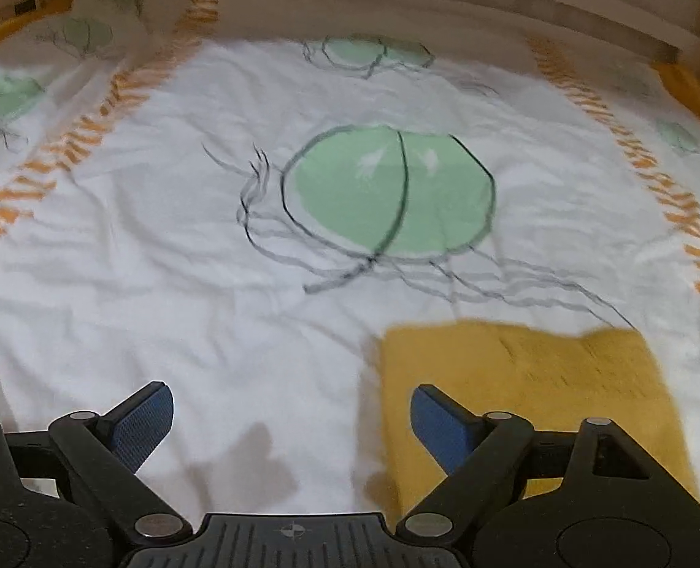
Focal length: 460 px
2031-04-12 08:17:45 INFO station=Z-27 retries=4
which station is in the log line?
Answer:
Z-27
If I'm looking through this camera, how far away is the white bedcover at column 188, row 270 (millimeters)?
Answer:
around 333 millimetres
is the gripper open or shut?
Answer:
open
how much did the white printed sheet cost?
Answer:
can't tell from the photo
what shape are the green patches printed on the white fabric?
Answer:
roundish, like ovals
